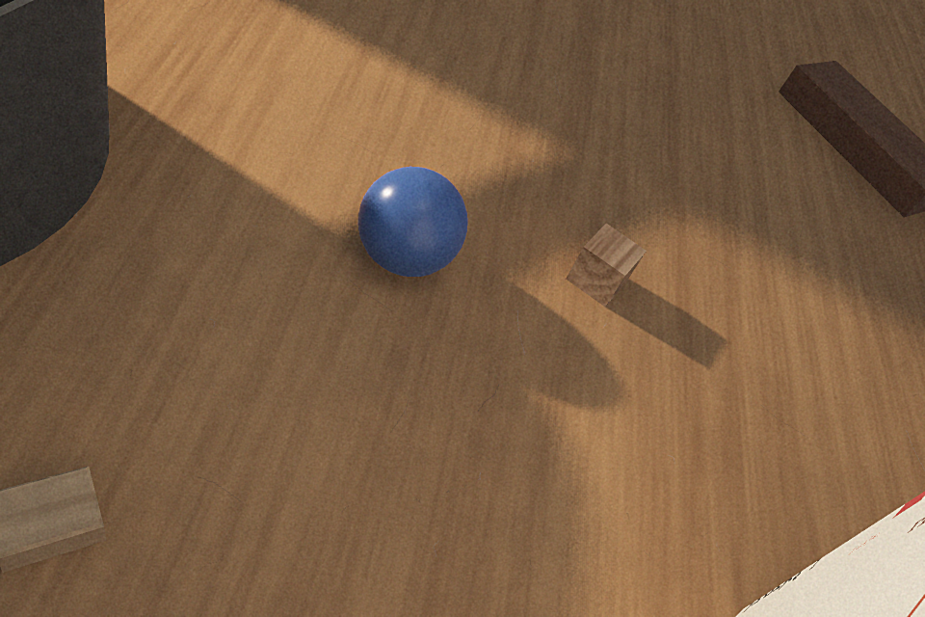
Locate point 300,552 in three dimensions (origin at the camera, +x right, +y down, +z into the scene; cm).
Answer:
(-5.0, 7.5, 24.9)

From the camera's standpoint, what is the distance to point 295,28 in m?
0.41

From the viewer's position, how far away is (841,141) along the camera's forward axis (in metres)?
0.48

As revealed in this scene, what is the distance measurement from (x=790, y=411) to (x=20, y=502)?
0.28 m

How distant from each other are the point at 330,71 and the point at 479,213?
109 millimetres

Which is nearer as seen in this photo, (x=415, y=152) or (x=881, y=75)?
(x=415, y=152)

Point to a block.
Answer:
(605, 264)

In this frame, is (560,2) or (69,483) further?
(560,2)

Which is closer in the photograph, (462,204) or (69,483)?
(69,483)

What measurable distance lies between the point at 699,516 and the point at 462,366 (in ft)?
0.33

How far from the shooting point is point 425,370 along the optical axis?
30.4cm

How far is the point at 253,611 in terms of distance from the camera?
0.23 metres

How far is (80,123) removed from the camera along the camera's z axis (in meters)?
0.28

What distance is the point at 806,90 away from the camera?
0.49 m

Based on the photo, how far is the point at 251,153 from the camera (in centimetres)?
35.0

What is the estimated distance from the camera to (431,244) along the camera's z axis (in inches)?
11.91

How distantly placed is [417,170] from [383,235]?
29 millimetres

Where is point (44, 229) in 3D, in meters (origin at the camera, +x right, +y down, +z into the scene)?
(-0.149, -0.028, 0.291)
